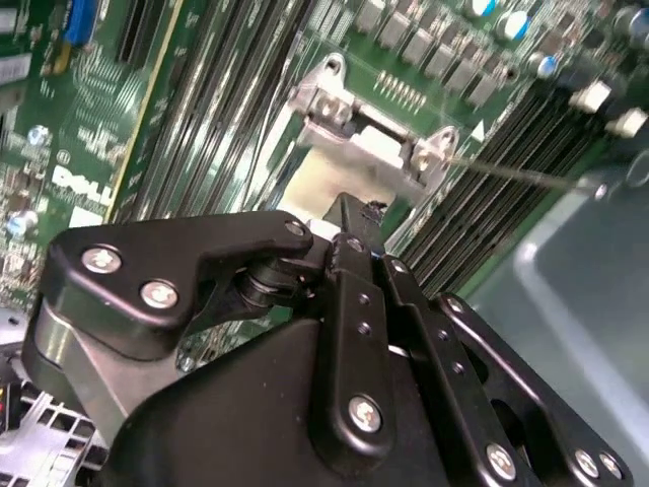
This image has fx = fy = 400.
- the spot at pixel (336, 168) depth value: 17 centimetres
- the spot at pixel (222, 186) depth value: 18 centimetres
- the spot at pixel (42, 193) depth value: 18 centimetres
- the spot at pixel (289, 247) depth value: 11 centimetres
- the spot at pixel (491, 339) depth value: 11 centimetres
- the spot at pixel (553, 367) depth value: 15 centimetres
